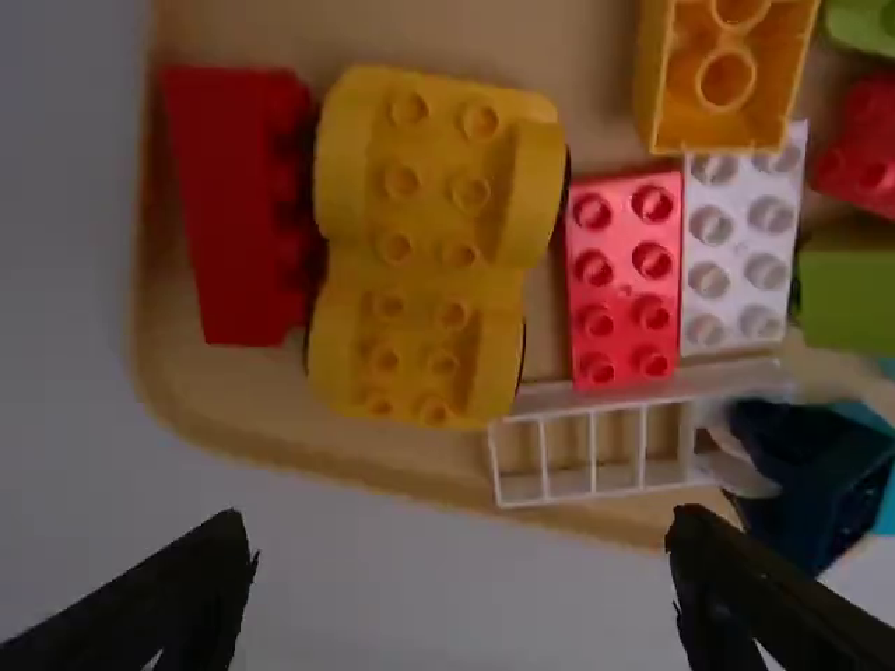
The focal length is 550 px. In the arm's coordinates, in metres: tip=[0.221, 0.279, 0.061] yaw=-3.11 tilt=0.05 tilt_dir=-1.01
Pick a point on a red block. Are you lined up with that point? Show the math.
Red block: pixel (241, 125)
Spot straight below the gripper: (467, 385)
Offset right in the image: about -0.048 m
Offset up in the image: about 0.066 m
Image right, in the arm's axes = (cos(yaw), sin(yaw)) = (cos(-3.11), sin(-3.11)) = (-1.000, -0.032)
Image up, in the arm's axes = (-sin(yaw), cos(yaw)) = (0.032, -1.000)
Move = offset right * image right + offset up * image up = -0.048 * (-1.000, -0.032) + 0.066 * (0.032, -1.000) = (0.050, -0.064) m
Goal = tip + move = (0.221, 0.279) + (0.050, -0.064) = (0.271, 0.215) m
Distance to move = sqrt(0.050^2 + (-0.064)^2) = 0.081 m
Lined up (within 0.02 m)? 0.081 >= 0.02, so no
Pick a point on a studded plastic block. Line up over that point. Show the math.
Studded plastic block: pixel (439, 174)
Spot straight below the gripper: (467, 385)
Offset right in the image: about -0.006 m
Offset up in the image: about 0.054 m
Image right, in the arm's axes = (cos(yaw), sin(yaw)) = (cos(-3.11), sin(-3.11)) = (-1.000, -0.032)
Image up, in the arm's axes = (-sin(yaw), cos(yaw)) = (0.032, -1.000)
Move = offset right * image right + offset up * image up = -0.006 * (-1.000, -0.032) + 0.054 * (0.032, -1.000) = (0.008, -0.054) m
Goal = tip + move = (0.221, 0.279) + (0.008, -0.054) = (0.229, 0.225) m
Distance to move = sqrt(0.008^2 + (-0.054)^2) = 0.055 m
Lined up to begin with (within 0.02 m)? 0.055 >= 0.02, so no
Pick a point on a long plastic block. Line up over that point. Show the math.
Long plastic block: pixel (744, 199)
Spot straight below the gripper: (467, 385)
Offset right in the image: about 0.074 m
Offset up in the image: about 0.045 m
Image right, in the arm's axes = (cos(yaw), sin(yaw)) = (cos(-3.11), sin(-3.11)) = (-1.000, -0.032)
Image up, in the arm's axes = (-sin(yaw), cos(yaw)) = (0.032, -1.000)
Move = offset right * image right + offset up * image up = 0.074 * (-1.000, -0.032) + 0.045 * (0.032, -1.000) = (-0.073, -0.047) m
Goal = tip + move = (0.221, 0.279) + (-0.073, -0.047) = (0.148, 0.232) m
Distance to move = sqrt((-0.073)^2 + (-0.047)^2) = 0.087 m
Lined up to begin with (within 0.02 m)? 0.087 >= 0.02, so no
